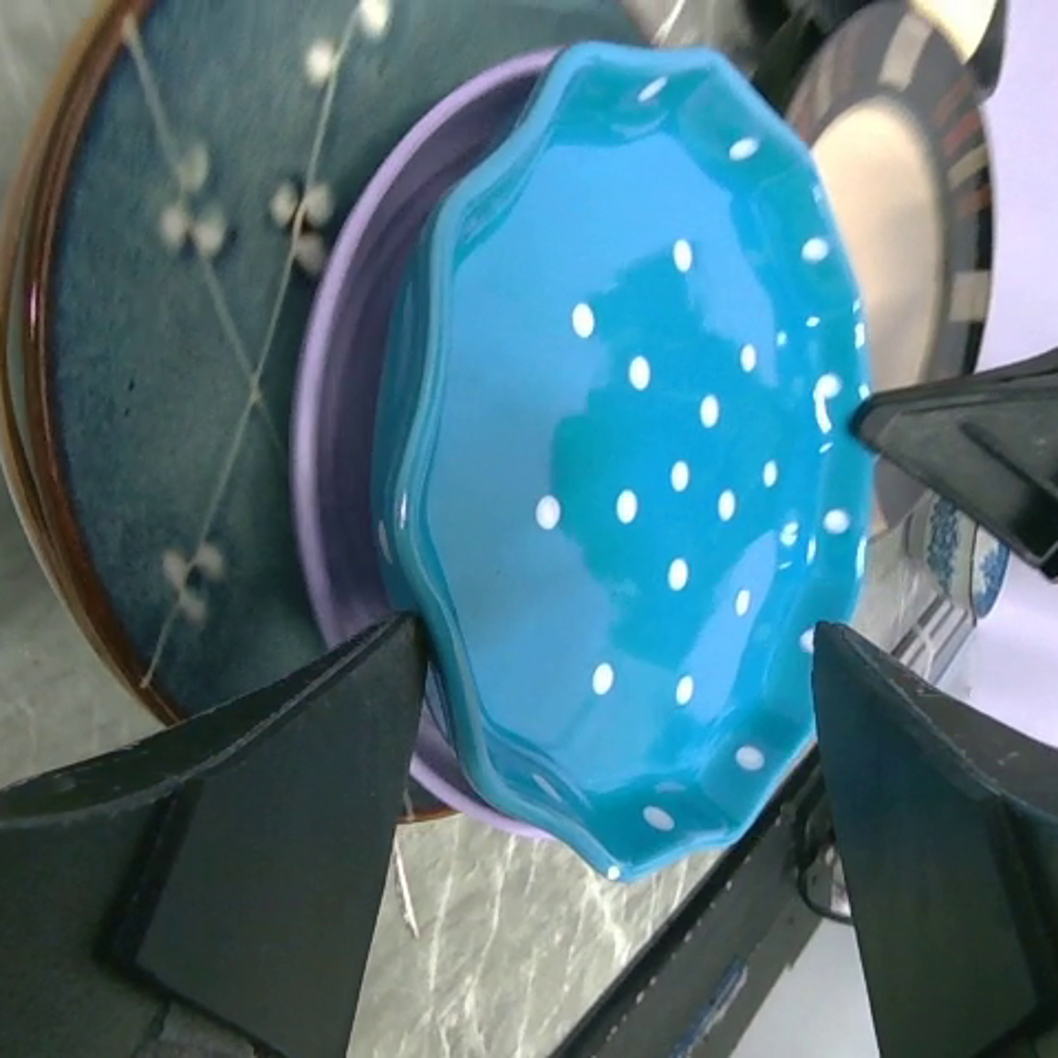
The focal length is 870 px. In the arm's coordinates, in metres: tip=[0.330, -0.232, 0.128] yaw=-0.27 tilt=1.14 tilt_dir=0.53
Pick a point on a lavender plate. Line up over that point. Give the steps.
Lavender plate: at (338, 441)
Where the gripper would land: (447, 600)
Offset right in the picture ~ -0.020 m
Offset up in the picture ~ 0.033 m
Picture right, in the arm's axes = (cos(yaw), sin(yaw)) = (cos(-0.27), sin(-0.27)) = (0.964, -0.267)
Picture up, in the arm's axes = (-sin(yaw), cos(yaw)) = (0.267, 0.964)
Move = offset right * picture right + offset up * picture up = -0.020 * (0.964, -0.267) + 0.033 * (0.267, 0.964) = (-0.010, 0.037) m
Target = tip + move = (0.330, -0.232) + (-0.010, 0.037) = (0.320, -0.195) m
Distance to move = sqrt((-0.010)**2 + 0.037**2) = 0.038 m
Lined up before moving (within 0.02 m)? 0.038 >= 0.02, so no
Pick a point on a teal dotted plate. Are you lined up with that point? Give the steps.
Teal dotted plate: at (638, 441)
Where the gripper would land: (447, 600)
Offset right in the picture ~ 0.060 m
Offset up in the picture ~ 0.029 m
Picture right, in the arm's axes = (cos(yaw), sin(yaw)) = (cos(-0.27), sin(-0.27)) = (0.964, -0.267)
Picture up, in the arm's axes = (-sin(yaw), cos(yaw)) = (0.267, 0.964)
Move = offset right * picture right + offset up * picture up = 0.060 * (0.964, -0.267) + 0.029 * (0.267, 0.964) = (0.066, 0.012) m
Target = tip + move = (0.330, -0.232) + (0.066, 0.012) = (0.396, -0.220) m
Distance to move = sqrt(0.066**2 + 0.012**2) = 0.067 m
Lined up (within 0.02 m)? 0.067 >= 0.02, so no
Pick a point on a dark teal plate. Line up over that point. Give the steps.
Dark teal plate: at (150, 331)
Where the gripper would land: (447, 600)
Offset right in the picture ~ -0.046 m
Offset up in the picture ~ 0.051 m
Picture right, in the arm's axes = (cos(yaw), sin(yaw)) = (cos(-0.27), sin(-0.27)) = (0.964, -0.267)
Picture up, in the arm's axes = (-sin(yaw), cos(yaw)) = (0.267, 0.964)
Move = offset right * picture right + offset up * picture up = -0.046 * (0.964, -0.267) + 0.051 * (0.267, 0.964) = (-0.031, 0.061) m
Target = tip + move = (0.330, -0.232) + (-0.031, 0.061) = (0.299, -0.171) m
Distance to move = sqrt((-0.031)**2 + 0.061**2) = 0.068 m
Lined up before moving (within 0.02 m)? 0.068 >= 0.02, so no
